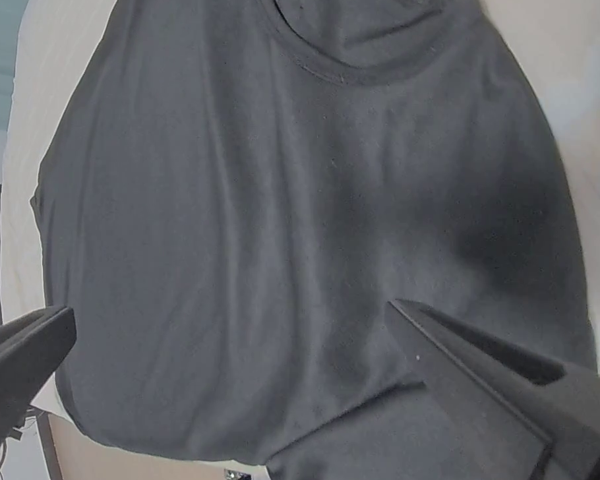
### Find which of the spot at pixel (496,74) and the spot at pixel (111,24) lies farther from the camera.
the spot at pixel (111,24)

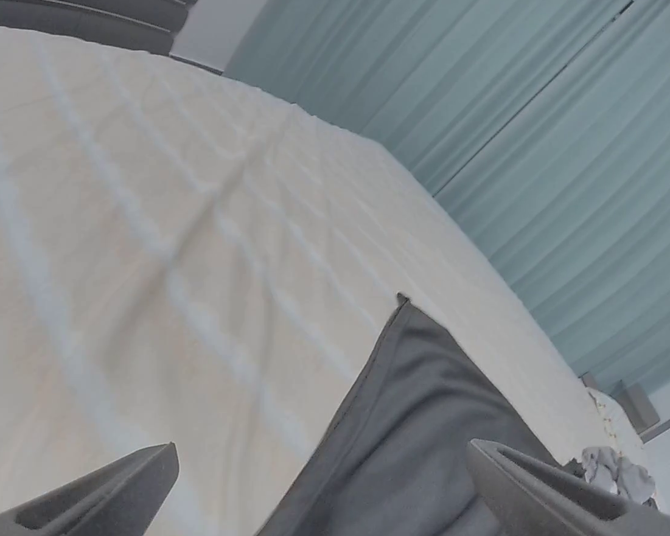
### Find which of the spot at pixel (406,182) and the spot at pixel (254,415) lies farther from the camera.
the spot at pixel (406,182)

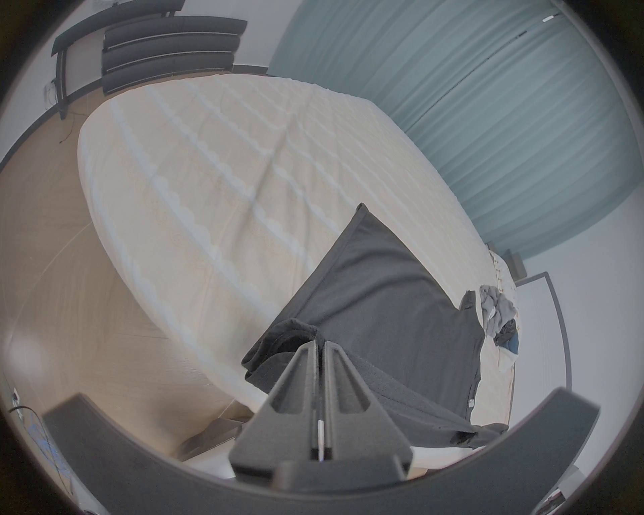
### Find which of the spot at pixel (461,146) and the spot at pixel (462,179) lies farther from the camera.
the spot at pixel (462,179)

